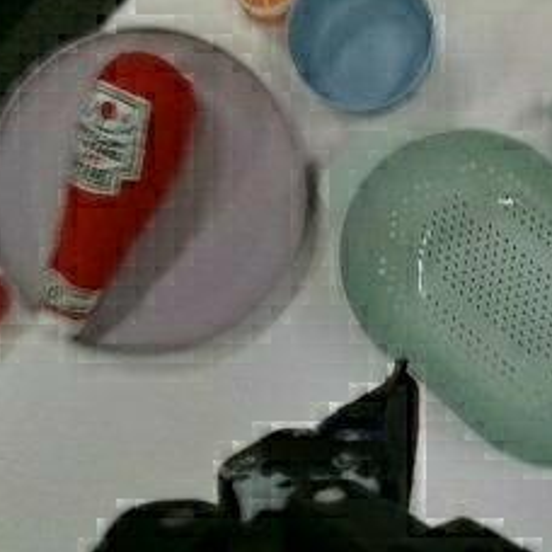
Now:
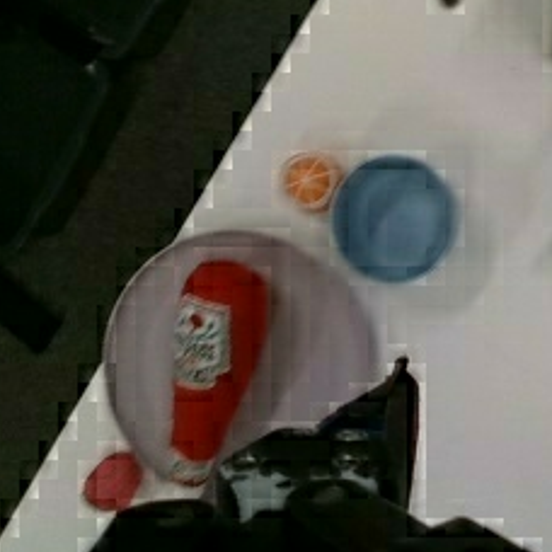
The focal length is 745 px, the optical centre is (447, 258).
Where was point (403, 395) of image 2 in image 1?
on the gripper
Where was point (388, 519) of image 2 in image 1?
on the gripper
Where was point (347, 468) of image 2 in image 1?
on the gripper
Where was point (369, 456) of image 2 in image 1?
on the gripper
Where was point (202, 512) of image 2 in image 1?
on the gripper
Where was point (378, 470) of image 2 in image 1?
on the gripper
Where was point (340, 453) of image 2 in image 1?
on the gripper
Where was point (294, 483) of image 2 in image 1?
on the gripper
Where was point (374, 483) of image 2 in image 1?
on the gripper
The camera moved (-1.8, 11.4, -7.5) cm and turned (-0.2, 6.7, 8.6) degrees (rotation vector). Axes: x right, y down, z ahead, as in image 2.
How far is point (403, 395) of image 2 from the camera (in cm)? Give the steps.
In image 1: it moves with the camera, so can't triangulate
Depth by eye: about 14.1 cm
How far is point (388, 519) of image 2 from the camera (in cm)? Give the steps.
In image 1: it moves with the camera, so can't triangulate
Depth by eye: about 9.7 cm
